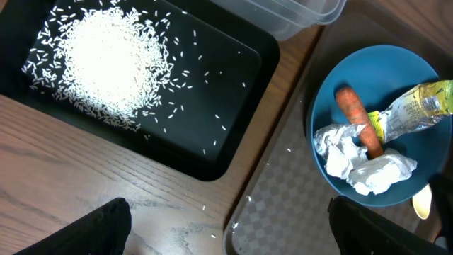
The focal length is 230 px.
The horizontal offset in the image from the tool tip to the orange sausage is 158 millimeters to the right.
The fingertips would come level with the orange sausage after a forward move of 214 millimeters.
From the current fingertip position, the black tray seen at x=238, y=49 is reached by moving 14 millimeters to the right, 32 millimeters up and 245 millimeters forward.
